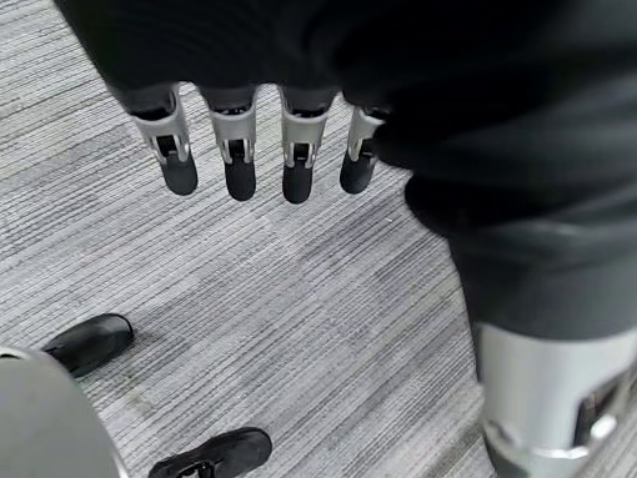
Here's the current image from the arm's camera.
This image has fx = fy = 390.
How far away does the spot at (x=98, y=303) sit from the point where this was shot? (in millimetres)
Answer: Its depth is about 545 millimetres.
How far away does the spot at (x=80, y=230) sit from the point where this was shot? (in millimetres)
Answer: Its depth is about 557 millimetres.
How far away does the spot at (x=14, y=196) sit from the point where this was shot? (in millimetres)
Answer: Its depth is about 534 millimetres.
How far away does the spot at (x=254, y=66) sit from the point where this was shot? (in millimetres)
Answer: Its depth is about 83 millimetres.
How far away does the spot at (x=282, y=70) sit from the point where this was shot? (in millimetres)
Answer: Its depth is about 82 millimetres.
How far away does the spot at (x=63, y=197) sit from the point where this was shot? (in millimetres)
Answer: Its depth is about 558 millimetres.
